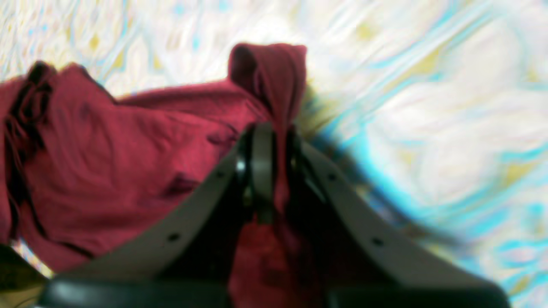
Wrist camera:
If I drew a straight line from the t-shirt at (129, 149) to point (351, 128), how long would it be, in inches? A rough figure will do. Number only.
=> 7
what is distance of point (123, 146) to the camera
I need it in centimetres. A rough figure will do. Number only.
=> 19
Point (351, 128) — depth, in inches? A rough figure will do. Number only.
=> 5
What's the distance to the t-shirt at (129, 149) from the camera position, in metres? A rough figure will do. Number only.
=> 0.19
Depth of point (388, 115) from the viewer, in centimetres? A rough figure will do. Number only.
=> 13
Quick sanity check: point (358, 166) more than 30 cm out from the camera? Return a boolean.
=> false
